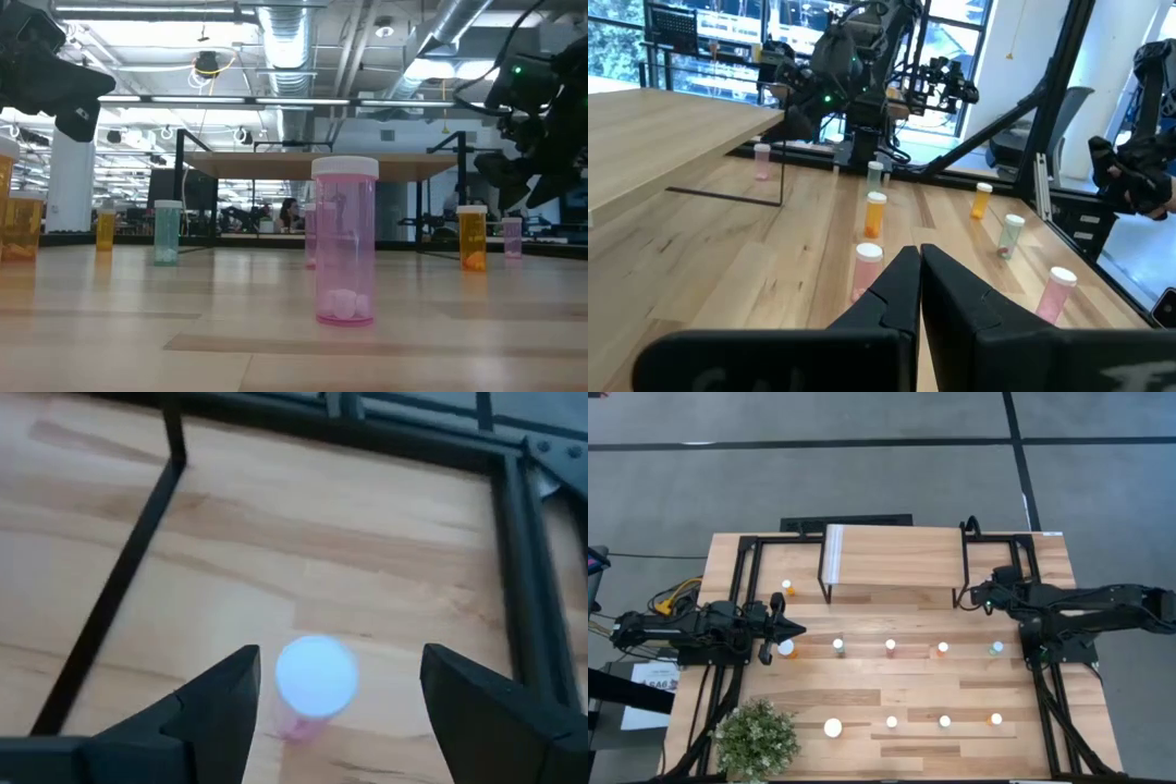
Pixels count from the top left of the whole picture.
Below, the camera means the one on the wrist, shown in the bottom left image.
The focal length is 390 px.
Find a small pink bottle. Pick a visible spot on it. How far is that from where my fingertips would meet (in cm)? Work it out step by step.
Where the fingertips would meet: at (345, 660), depth ≈ 10.9 cm
Small pink bottle: at (314, 675), depth ≈ 12.7 cm
Ahead = object depth − fingertip depth = 12.7 − 10.9 = 1.8 cm
Right of the fingertips ≈ -0.8 cm
Down from the fingertips ≈ 0.8 cm
Total distance = √(ahead² + right² + down²) = √(1.8² + (-0.8)² + 0.8²) = 2.1 cm
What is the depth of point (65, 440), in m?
0.24
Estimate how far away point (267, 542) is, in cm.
21.9
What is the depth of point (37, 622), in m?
0.18
